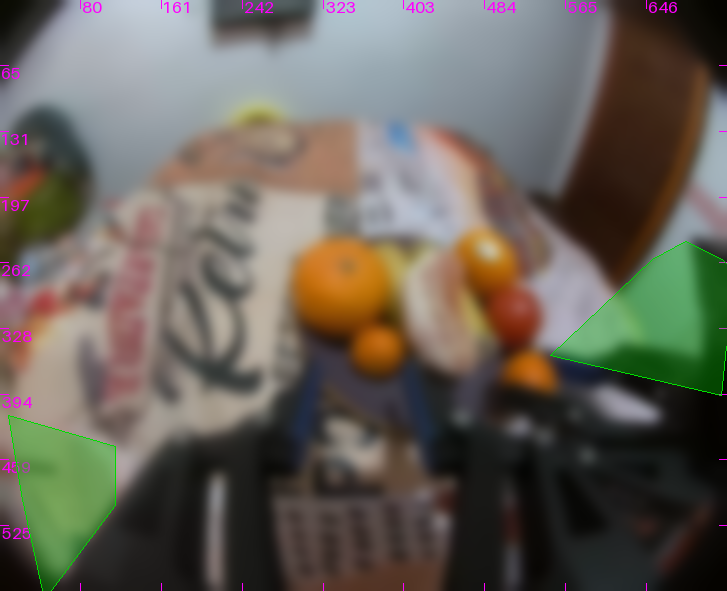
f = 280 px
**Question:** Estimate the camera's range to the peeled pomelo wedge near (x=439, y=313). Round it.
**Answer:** Roughly 16 cm.

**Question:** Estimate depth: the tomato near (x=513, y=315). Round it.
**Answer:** Roughly 18 cm.

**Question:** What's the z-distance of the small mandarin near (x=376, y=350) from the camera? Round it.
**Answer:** Roughly 17 cm.

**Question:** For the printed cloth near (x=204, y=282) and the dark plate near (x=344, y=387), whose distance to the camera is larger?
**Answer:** The printed cloth.

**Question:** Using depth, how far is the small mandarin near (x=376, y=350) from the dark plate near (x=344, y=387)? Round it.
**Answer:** Roughly 3 cm.

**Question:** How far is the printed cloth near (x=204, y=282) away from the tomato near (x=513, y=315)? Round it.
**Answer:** Roughly 25 cm.

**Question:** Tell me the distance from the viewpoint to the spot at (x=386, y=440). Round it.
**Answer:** Roughly 16 cm.

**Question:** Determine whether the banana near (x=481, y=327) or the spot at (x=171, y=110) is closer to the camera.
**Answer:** The banana near (x=481, y=327).

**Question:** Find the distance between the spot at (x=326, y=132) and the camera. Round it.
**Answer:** Roughly 46 cm.

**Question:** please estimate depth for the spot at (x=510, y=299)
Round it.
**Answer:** Roughly 19 cm.

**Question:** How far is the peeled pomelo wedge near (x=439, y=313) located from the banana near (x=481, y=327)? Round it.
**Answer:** Roughly 5 cm.

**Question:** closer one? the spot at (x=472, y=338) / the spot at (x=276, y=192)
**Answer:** The spot at (x=472, y=338).

